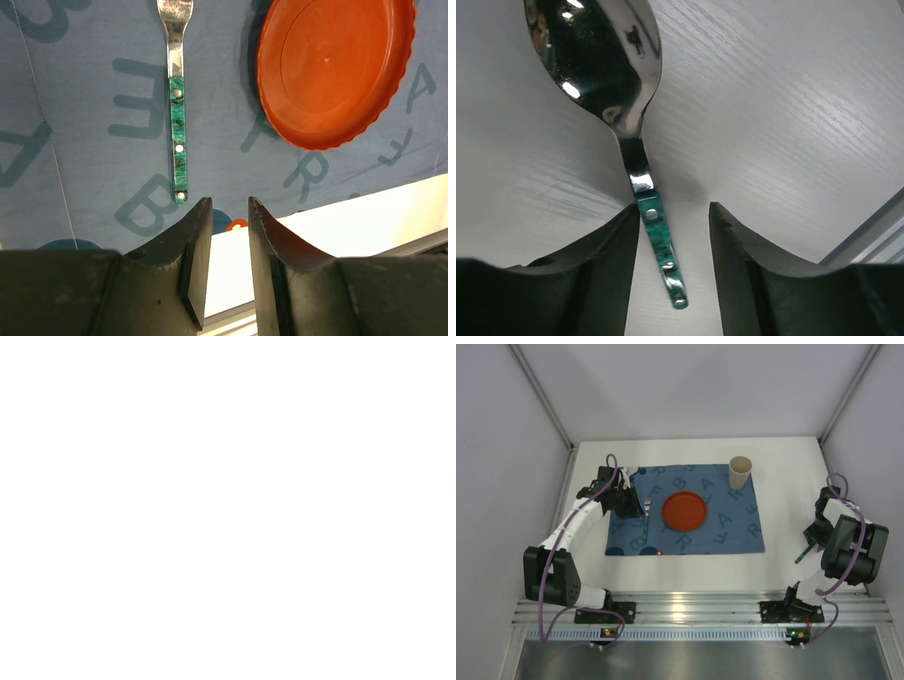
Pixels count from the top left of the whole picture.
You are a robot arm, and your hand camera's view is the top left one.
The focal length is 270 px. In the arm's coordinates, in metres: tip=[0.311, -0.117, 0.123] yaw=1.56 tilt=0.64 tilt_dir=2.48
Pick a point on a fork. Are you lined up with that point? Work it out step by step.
Fork: at (176, 119)
Where the gripper would land if lowered straight down: (182, 152)
Error right in the image ≈ -0.002 m
Error up in the image ≈ 0.029 m
Image right, in the arm's axes = (cos(yaw), sin(yaw)) = (cos(1.56), sin(1.56)) = (0.011, 1.000)
Image up, in the arm's axes = (-sin(yaw), cos(yaw)) = (-1.000, 0.011)
Move = error right × image right + error up × image up = -0.002 × (0.011, 1.000) + 0.029 × (-1.000, 0.011) = (-0.029, -0.002) m
Goal = tip + move = (0.311, -0.117) + (-0.029, -0.002) = (0.282, -0.119) m
Distance to move = √((-0.029)² + (-0.002)²) = 0.029 m
Lined up (within 0.02 m)? 0.029 ≥ 0.02, so no
